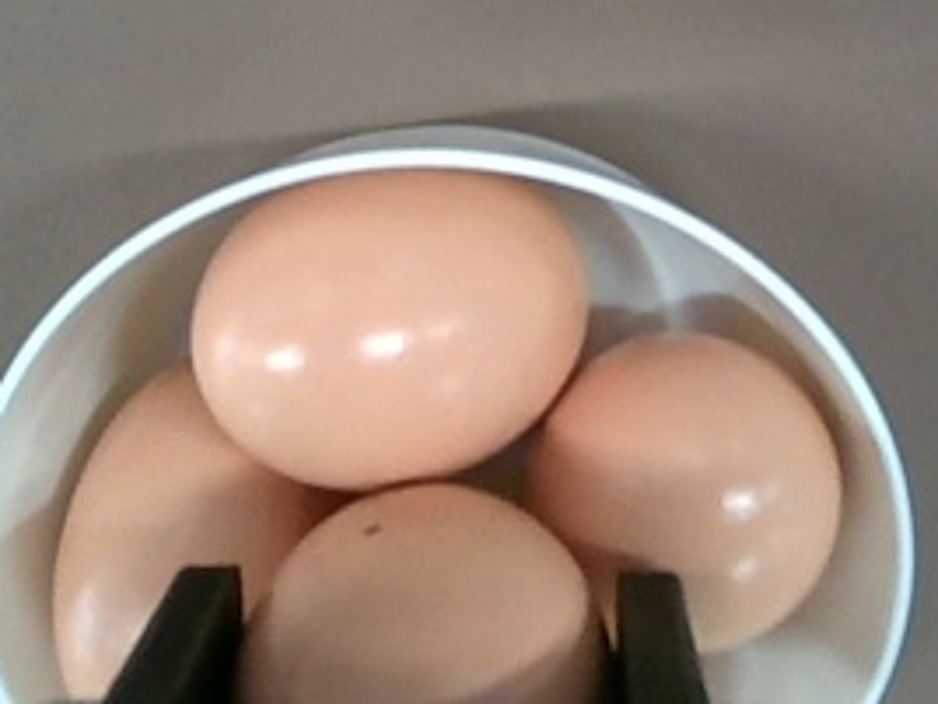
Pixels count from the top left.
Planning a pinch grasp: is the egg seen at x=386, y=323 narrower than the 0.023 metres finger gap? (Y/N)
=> N
